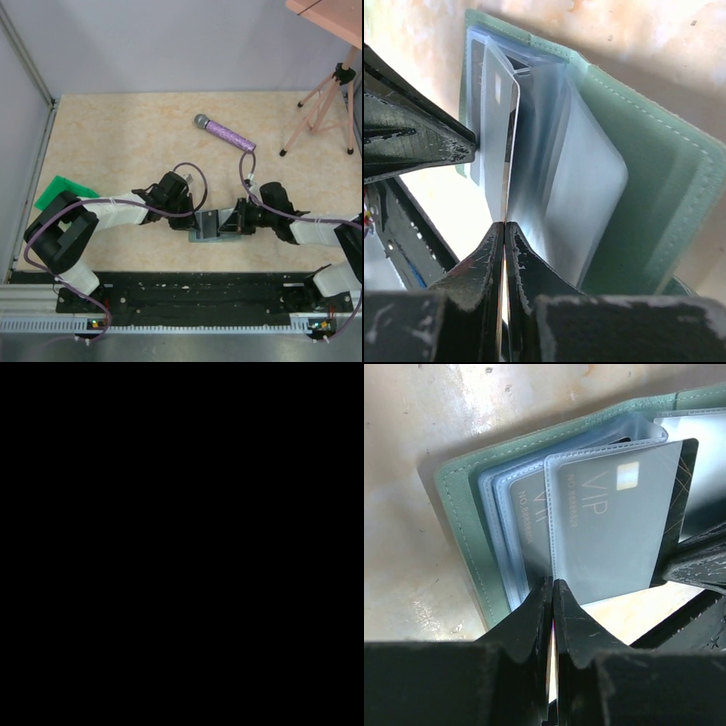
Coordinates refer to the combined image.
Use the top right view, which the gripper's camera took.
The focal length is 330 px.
Q: Tell me the distance from the camera to the green cover at (662, 197).
A: About 9.2 cm.
Q: For alignment with the green cover at (662, 197), would you move the gripper left or right?
A: Right.
